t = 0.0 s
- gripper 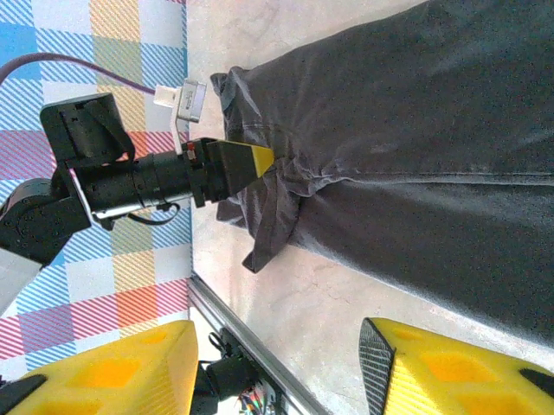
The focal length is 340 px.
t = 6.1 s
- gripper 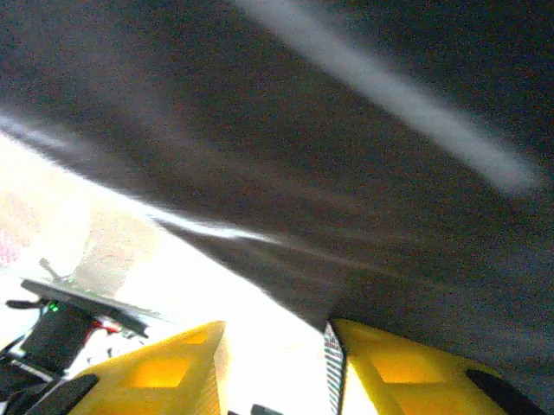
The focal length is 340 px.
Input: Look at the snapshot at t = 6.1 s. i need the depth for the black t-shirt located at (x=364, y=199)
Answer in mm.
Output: I'd say 65 millimeters.
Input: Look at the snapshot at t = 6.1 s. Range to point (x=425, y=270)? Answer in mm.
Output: Estimated at 74 millimeters.
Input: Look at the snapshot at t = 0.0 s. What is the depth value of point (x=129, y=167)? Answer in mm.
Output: 324 millimeters, roughly.
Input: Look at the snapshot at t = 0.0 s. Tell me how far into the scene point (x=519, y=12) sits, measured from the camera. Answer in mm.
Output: Point (x=519, y=12) sits about 199 millimeters away.
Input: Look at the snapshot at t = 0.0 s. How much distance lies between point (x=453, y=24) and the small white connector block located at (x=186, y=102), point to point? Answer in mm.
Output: Around 245 millimeters, point to point.
